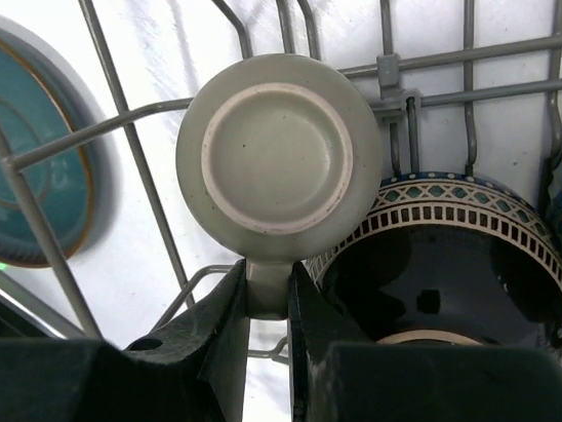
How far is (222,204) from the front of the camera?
11.0 centimetres

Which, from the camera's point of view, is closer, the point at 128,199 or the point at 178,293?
the point at 128,199

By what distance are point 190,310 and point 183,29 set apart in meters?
0.131

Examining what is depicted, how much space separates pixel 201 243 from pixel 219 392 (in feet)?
0.510

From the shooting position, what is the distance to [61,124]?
202 mm

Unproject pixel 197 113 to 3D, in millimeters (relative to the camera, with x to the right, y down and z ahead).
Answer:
(-22, -26, 109)

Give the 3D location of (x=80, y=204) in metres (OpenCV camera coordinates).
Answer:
(-0.111, -0.003, 0.222)

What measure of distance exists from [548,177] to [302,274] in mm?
115

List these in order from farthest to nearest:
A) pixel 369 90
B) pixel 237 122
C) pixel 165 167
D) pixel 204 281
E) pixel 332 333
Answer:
pixel 204 281, pixel 165 167, pixel 369 90, pixel 237 122, pixel 332 333

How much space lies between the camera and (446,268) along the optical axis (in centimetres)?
13.1

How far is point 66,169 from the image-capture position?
0.704ft

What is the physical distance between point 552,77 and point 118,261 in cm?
23.7

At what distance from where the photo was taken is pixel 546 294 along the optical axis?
13.1cm

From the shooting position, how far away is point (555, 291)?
13.3cm

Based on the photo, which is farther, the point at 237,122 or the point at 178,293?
the point at 178,293

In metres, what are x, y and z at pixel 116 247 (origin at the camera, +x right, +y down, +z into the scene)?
(-0.099, 0.022, 0.243)

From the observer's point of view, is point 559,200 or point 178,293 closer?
point 559,200

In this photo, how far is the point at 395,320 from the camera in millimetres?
130

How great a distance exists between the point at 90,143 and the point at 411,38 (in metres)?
0.161

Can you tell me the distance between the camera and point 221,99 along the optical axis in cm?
10.6

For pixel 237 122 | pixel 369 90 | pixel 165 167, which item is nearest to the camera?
pixel 237 122

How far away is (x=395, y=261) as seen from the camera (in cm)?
13.5

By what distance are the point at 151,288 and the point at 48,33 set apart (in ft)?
0.484
